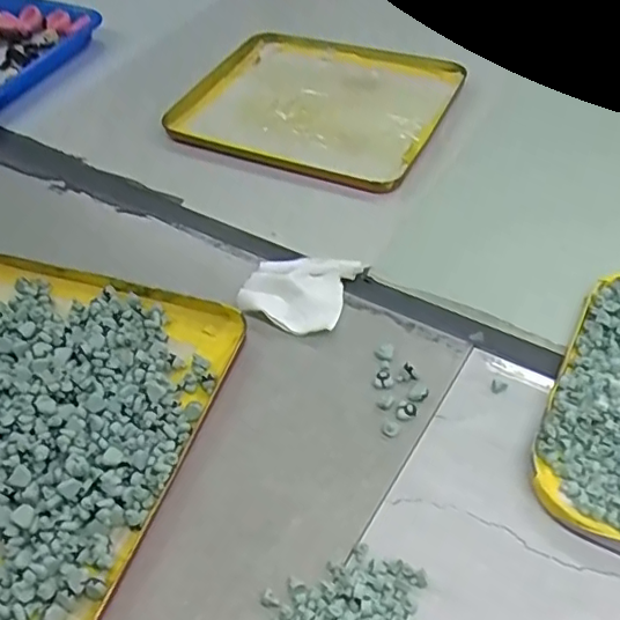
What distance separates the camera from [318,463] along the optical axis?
396 mm

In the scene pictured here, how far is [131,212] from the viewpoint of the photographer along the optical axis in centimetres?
56.6

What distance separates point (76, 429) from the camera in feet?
1.329

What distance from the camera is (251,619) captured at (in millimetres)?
337

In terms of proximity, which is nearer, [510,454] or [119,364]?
[510,454]

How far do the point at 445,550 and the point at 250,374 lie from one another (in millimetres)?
166

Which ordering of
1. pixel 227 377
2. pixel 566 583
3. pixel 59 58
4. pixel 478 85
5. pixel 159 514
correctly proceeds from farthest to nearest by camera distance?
pixel 59 58
pixel 478 85
pixel 227 377
pixel 159 514
pixel 566 583

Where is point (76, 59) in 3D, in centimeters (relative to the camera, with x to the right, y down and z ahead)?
(-25.3, -27.2, 71.7)

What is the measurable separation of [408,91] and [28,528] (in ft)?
1.637

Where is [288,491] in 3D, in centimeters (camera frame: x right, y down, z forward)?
(-1.2, 10.5, 38.4)

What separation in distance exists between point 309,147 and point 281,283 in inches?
7.12

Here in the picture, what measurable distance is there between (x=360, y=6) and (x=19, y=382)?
0.669m

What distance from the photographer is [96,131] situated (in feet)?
2.137

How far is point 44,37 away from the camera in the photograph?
74.5 centimetres

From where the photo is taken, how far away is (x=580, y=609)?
33.1 centimetres

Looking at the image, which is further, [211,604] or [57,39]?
[57,39]

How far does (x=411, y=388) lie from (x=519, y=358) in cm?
7.9

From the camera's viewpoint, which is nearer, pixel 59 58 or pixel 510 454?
pixel 510 454

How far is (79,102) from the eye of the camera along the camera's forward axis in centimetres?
67.2

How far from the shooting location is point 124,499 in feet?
1.241

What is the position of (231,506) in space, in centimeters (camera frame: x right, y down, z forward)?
(-4.5, 11.3, 38.1)

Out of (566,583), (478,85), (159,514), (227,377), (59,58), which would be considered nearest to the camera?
(566,583)

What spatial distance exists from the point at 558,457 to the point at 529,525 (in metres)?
0.043
